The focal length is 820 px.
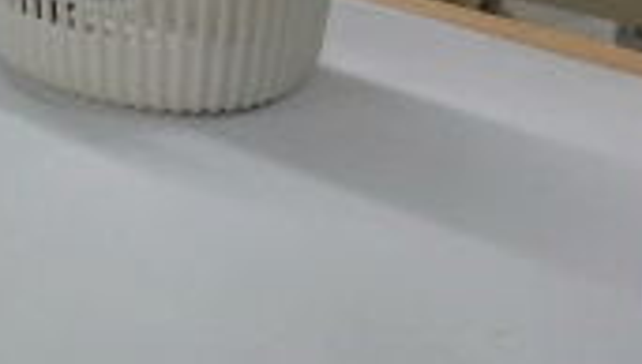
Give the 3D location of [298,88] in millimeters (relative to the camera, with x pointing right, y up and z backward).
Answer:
(-11, 40, -349)

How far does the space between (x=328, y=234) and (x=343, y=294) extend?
2.9cm

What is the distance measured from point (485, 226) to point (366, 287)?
0.182 ft

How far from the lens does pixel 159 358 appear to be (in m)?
0.20

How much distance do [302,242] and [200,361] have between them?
0.202 ft

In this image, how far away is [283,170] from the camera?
0.952 feet

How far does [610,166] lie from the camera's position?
321 millimetres

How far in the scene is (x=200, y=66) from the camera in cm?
30.1

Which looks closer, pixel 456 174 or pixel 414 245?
pixel 414 245

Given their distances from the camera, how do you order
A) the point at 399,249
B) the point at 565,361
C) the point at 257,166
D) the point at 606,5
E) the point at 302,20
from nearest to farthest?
the point at 565,361, the point at 399,249, the point at 257,166, the point at 302,20, the point at 606,5

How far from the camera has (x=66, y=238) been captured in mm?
240

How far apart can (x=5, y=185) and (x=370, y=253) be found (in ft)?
0.39

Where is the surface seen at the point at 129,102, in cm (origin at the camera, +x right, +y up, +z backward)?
(-7.4, 3.0, -30.8)

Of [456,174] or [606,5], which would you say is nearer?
[456,174]

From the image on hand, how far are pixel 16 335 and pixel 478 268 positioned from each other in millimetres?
134

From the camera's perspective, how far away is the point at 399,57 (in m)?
0.39

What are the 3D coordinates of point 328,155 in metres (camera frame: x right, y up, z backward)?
(0.002, 0.010, -0.303)

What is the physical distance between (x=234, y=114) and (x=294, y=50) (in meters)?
0.04

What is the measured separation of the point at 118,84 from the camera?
0.990 feet

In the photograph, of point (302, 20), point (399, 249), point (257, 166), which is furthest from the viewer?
point (302, 20)

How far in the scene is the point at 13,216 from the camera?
0.25m

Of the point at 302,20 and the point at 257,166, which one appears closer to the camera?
the point at 257,166

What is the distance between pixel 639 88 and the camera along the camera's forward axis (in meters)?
0.39
